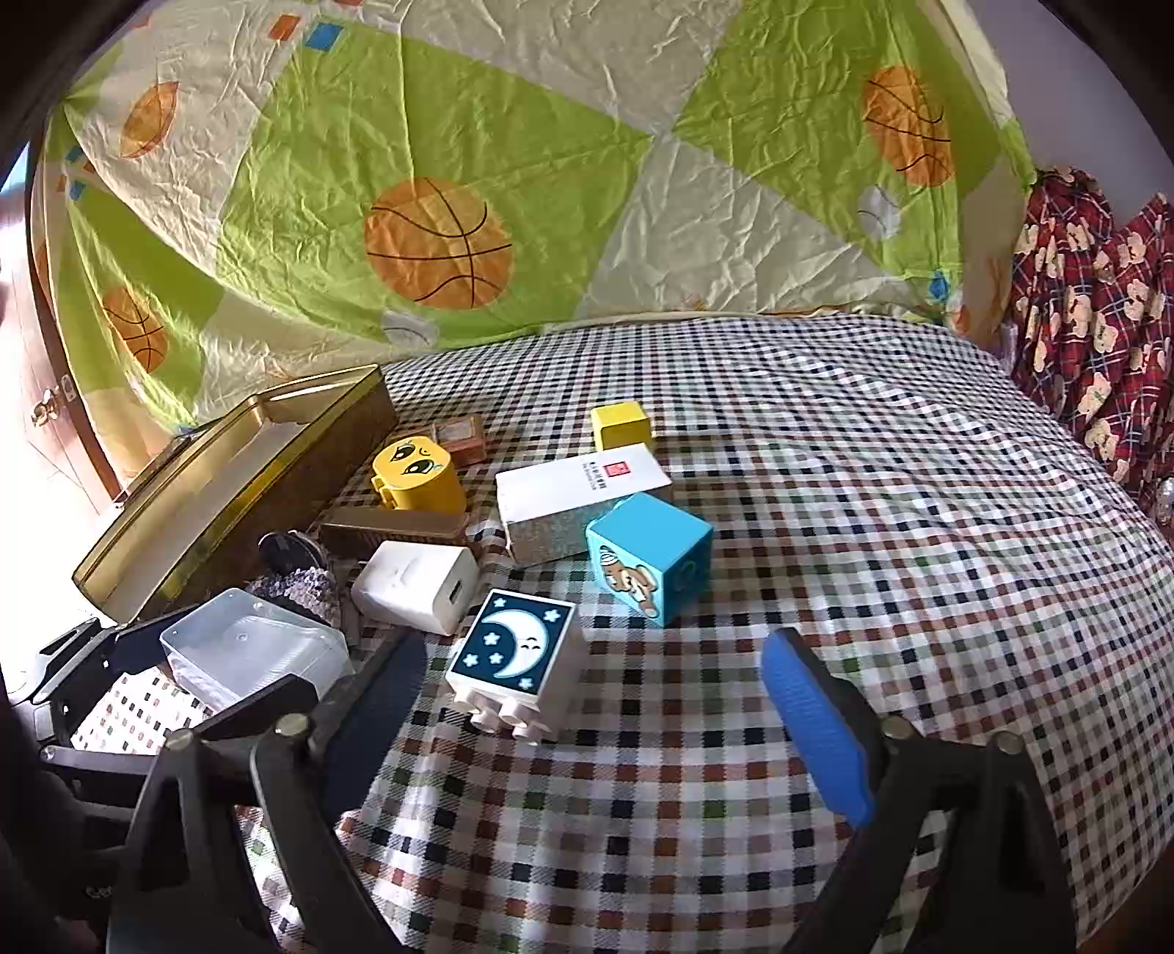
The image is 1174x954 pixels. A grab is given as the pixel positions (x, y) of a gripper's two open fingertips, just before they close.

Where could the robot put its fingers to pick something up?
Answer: [[575, 569], [729, 572]]

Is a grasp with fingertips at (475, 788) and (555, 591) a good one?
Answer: Yes

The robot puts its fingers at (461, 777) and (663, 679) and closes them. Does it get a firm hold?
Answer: No

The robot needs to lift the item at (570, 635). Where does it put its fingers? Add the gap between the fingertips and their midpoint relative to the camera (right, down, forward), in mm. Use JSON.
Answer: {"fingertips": [[438, 658], [634, 700]], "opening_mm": 75, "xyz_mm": [-22, 61, 147]}

